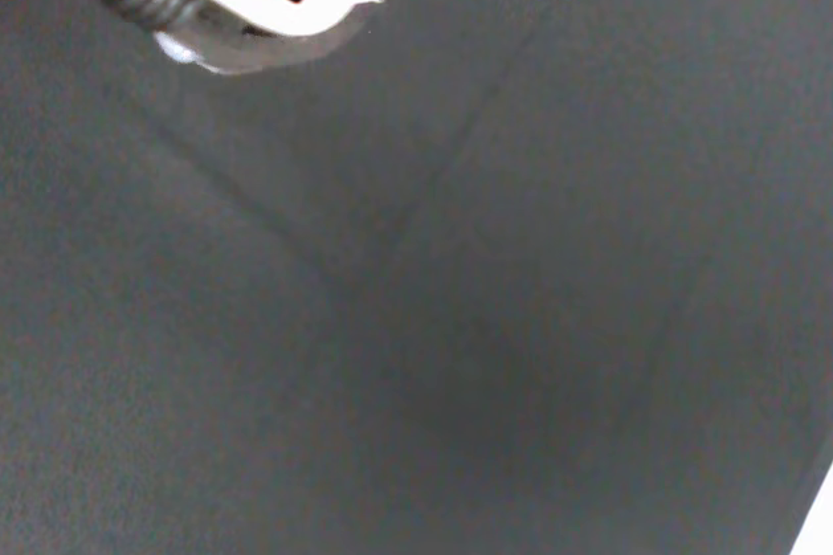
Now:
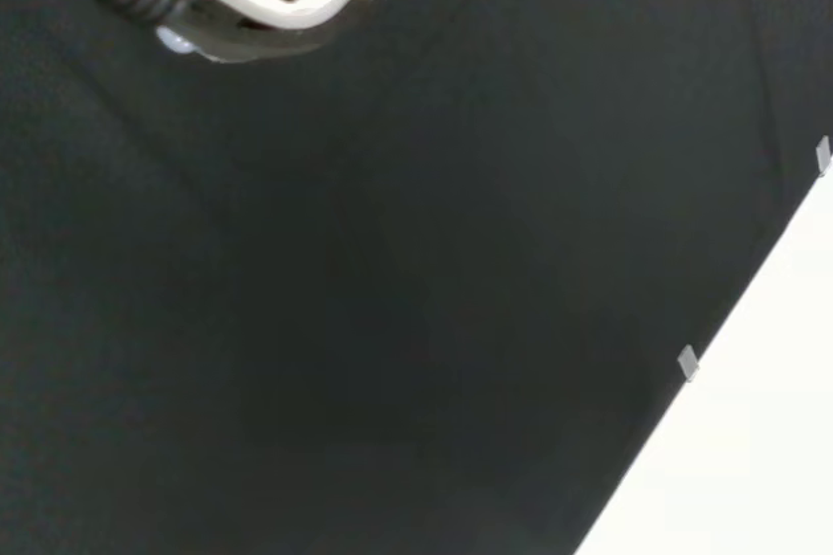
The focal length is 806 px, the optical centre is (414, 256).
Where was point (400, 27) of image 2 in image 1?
[474, 53]
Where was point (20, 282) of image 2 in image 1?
[129, 350]
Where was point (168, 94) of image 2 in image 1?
[250, 149]
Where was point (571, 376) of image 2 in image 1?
[724, 405]
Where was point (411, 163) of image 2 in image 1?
[506, 190]
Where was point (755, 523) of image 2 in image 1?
out of view
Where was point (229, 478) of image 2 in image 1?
[362, 540]
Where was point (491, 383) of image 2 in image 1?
[633, 419]
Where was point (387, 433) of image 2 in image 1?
[524, 482]
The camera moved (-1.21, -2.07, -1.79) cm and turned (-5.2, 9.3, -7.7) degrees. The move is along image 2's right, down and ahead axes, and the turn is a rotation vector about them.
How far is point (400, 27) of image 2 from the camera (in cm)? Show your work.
In image 1: (474, 53)
Lens distortion: small
Without the rotation = (474, 53) rotated by (5.2, -9.3, 7.7) degrees = (375, -25)
Parallax in y = -25 - 27 = -52 px
Pixels from centre = -25 - 256 = -281 px
Depth = (focal length × move down - pixels from centre × move ahead) / parallax = (806 × (-2.07) - (-281) × (-1.79)) / (-52) = (-1668.42 - 502.99) / (-52) = -2171.41 / (-52) = 41.8 cm
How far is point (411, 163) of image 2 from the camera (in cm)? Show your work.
In image 1: (506, 190)
Lens distortion: small
Without the rotation = (506, 190) rotated by (5.2, -9.3, 7.7) degrees = (388, 121)
Parallax in y = 121 - 163 = -42 px
Pixels from centre = 121 - 256 = -135 px
Depth = (focal length × move down - pixels from centre × move ahead) / parallax = (806 × (-2.07) - (-135) × (-1.79)) / (-42) = (-1668.42 - 241.65) / (-42) = -1910.07 / (-42) = 45.5 cm
